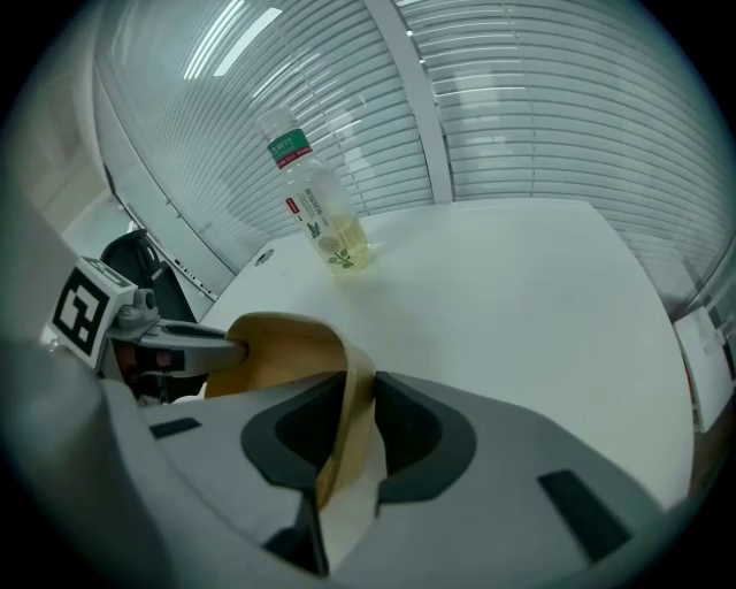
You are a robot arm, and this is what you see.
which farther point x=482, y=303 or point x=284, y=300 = point x=284, y=300
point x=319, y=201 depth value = 162 millimetres
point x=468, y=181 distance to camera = 257 millimetres
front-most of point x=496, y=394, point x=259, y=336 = point x=496, y=394
